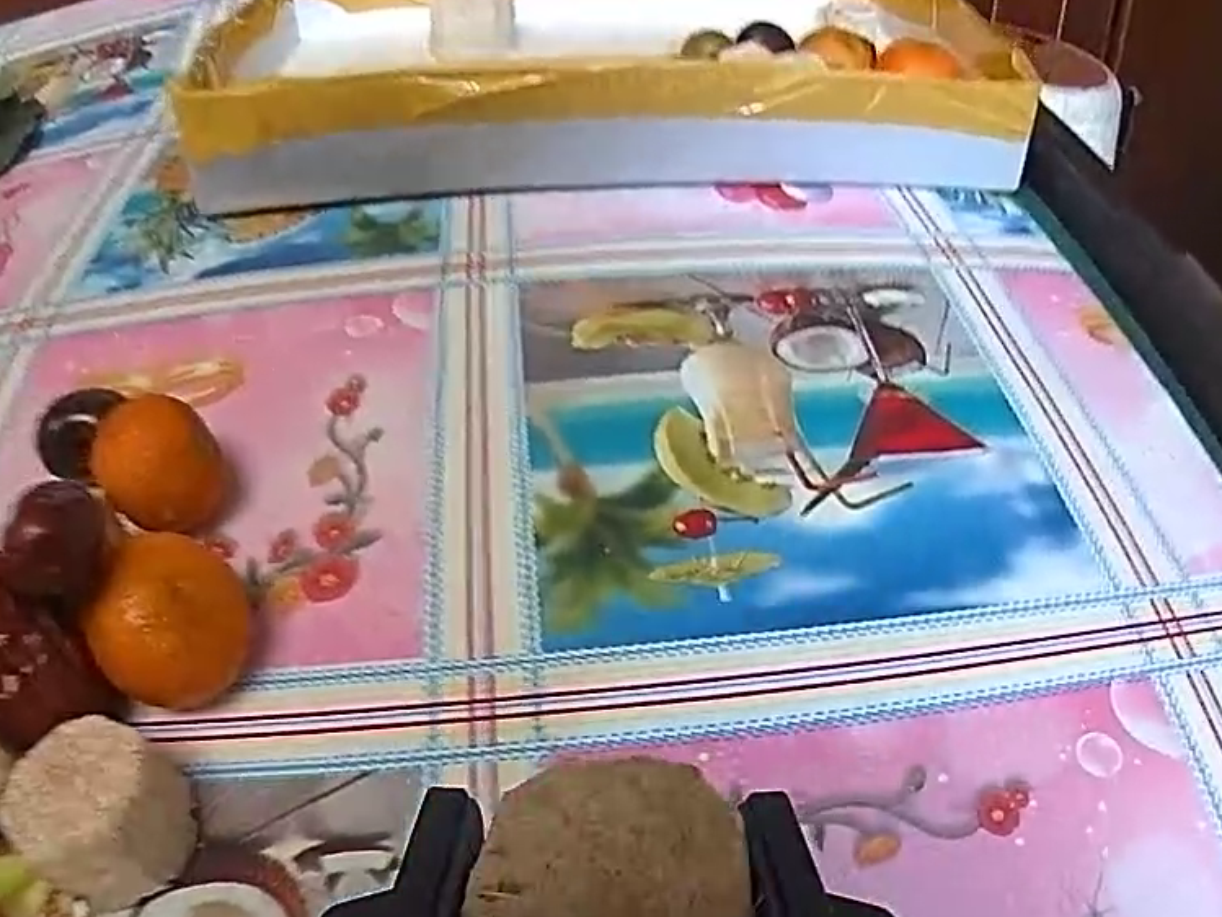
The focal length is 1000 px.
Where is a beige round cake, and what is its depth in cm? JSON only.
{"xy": [607, 908], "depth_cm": 9.2}
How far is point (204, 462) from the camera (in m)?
0.207
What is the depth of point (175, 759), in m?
0.177
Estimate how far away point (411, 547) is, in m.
0.213
